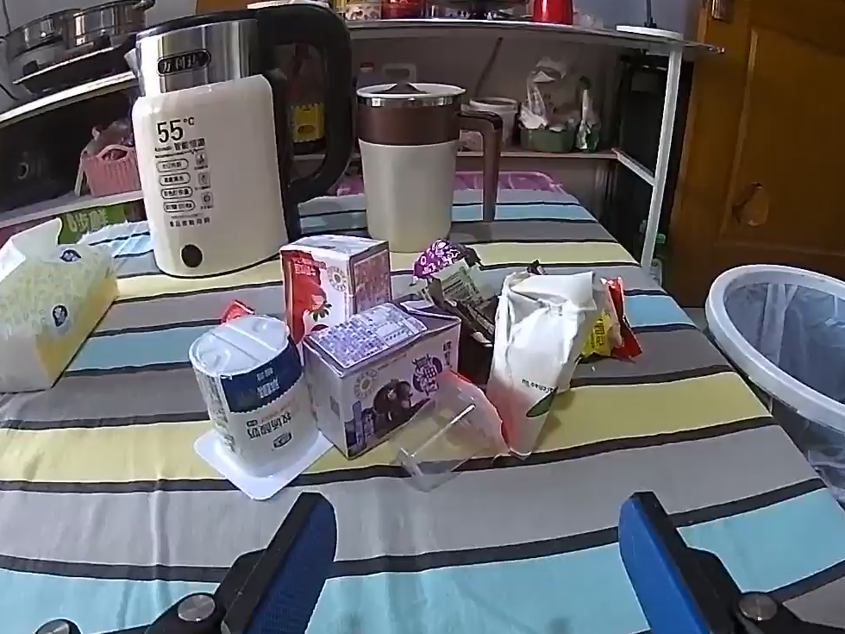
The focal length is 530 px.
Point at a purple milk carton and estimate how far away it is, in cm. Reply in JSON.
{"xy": [380, 375], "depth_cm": 23.5}
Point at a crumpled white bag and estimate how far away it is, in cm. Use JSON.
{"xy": [540, 354], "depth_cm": 22.2}
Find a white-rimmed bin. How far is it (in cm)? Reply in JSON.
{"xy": [833, 345], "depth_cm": 45.4}
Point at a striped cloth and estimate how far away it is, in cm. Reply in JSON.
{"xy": [402, 595], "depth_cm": 18.7}
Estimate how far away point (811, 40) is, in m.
0.988
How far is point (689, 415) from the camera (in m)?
0.281
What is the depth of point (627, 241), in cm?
139.8
